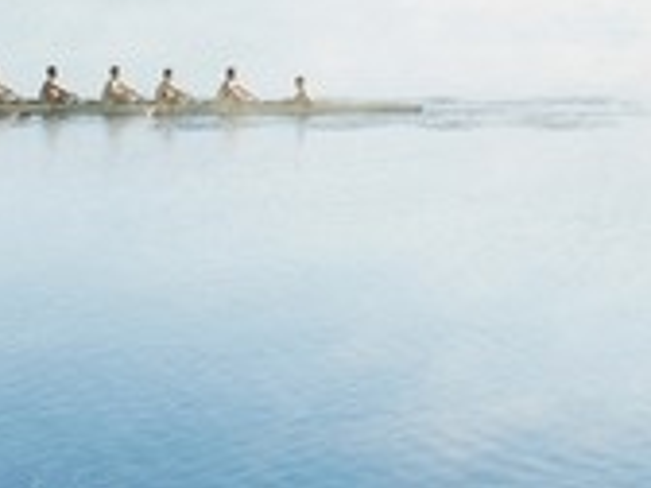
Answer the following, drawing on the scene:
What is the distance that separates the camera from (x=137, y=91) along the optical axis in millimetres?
60077

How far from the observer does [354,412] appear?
25400 mm

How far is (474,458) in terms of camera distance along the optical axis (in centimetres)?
2311

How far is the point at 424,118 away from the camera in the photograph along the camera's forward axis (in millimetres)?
53918
